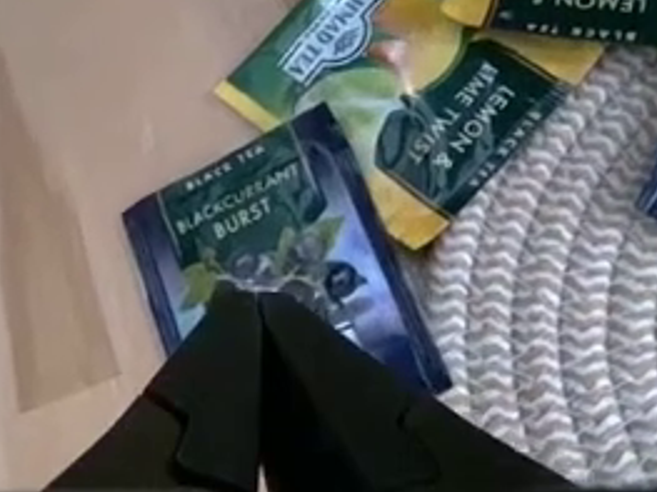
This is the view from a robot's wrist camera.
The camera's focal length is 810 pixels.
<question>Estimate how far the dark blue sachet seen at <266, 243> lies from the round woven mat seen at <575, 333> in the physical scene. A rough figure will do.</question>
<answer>74 mm</answer>
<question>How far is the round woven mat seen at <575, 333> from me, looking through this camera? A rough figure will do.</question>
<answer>191 mm</answer>
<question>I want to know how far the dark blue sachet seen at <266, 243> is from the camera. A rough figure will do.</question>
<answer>208 mm</answer>
